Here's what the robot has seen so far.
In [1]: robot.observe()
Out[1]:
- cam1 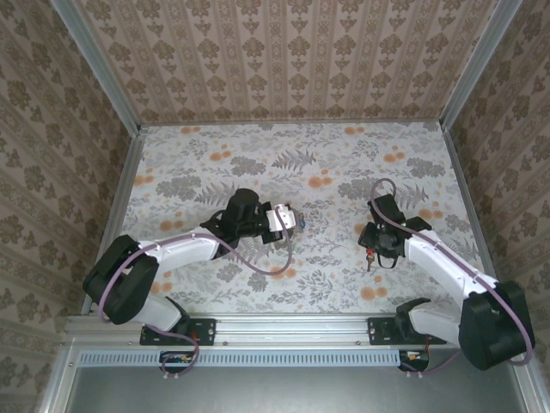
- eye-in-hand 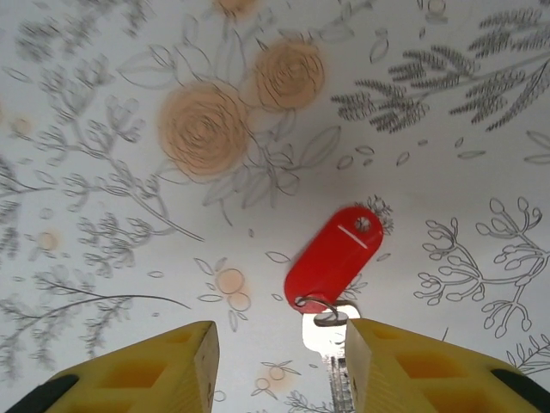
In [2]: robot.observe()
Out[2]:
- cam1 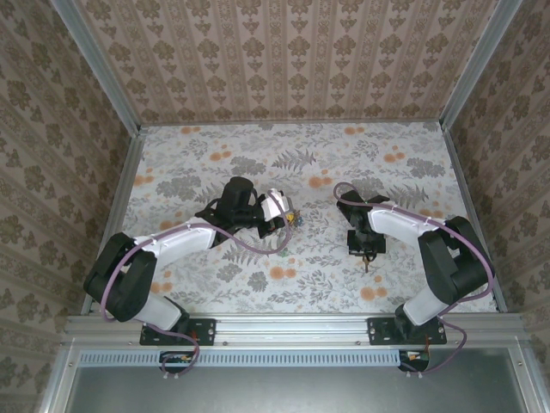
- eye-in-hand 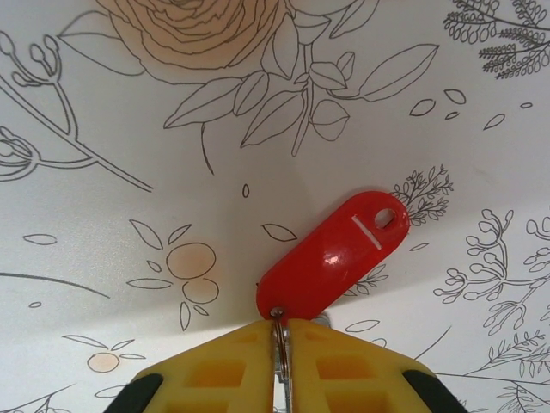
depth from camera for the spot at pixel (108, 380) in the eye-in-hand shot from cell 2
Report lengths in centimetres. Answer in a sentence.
It's 10.0 cm away.
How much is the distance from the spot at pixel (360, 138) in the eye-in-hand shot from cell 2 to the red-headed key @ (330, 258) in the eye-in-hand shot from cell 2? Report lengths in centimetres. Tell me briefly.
Somewhere around 3.2 cm.
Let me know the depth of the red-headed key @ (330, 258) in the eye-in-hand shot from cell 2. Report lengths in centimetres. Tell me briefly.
Around 9.1 cm.
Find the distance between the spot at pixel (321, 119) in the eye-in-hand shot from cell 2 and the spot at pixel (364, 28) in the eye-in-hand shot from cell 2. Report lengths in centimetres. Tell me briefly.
2.1 cm or so.
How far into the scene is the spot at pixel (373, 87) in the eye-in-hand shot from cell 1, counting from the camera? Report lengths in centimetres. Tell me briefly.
Roughly 12.5 cm.
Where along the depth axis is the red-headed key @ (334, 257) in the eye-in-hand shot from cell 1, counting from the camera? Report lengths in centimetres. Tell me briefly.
13.3 cm from the camera.
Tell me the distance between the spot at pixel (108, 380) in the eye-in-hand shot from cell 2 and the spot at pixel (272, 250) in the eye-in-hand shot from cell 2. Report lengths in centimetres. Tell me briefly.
Estimated: 6.4 cm.
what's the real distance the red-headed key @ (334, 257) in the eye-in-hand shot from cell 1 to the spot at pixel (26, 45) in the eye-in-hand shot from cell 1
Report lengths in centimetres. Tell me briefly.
Straight line: 16.4 cm.
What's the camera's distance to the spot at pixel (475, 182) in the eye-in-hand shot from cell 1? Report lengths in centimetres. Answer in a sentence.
The spot at pixel (475, 182) in the eye-in-hand shot from cell 1 sits about 12.3 cm away.
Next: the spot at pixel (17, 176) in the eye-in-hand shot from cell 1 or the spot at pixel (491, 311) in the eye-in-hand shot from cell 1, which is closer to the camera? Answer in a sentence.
The spot at pixel (491, 311) in the eye-in-hand shot from cell 1 is in front.
